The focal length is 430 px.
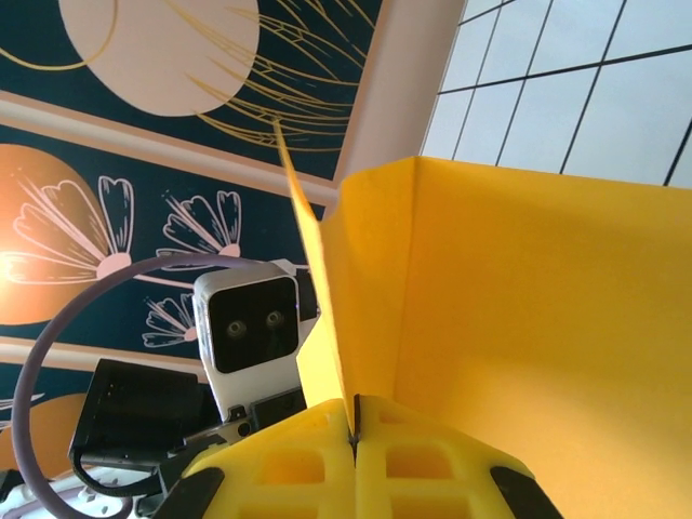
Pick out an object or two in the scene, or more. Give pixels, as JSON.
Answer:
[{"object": "paper", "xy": [519, 324]}]

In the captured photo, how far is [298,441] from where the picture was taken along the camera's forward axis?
71 mm

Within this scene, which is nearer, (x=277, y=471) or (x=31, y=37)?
(x=277, y=471)

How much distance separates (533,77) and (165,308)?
0.593 metres

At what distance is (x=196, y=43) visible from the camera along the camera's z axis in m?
0.594

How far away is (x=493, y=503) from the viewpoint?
54 mm

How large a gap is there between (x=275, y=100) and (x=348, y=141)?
0.127m

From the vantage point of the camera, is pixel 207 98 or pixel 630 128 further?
pixel 207 98

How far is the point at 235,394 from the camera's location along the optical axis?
0.670ft

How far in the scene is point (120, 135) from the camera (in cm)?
60.2

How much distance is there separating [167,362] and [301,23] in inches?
22.18

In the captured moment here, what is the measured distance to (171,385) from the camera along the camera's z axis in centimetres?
25.4

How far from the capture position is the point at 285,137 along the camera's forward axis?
2.147ft

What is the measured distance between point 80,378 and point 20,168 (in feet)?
1.072

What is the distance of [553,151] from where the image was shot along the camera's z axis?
40.0 cm

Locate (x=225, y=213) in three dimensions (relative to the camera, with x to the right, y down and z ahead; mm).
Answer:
(-186, -78, 662)

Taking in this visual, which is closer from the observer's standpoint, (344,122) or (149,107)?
(149,107)

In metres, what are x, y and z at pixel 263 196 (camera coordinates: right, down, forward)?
(-0.129, -0.106, 0.669)
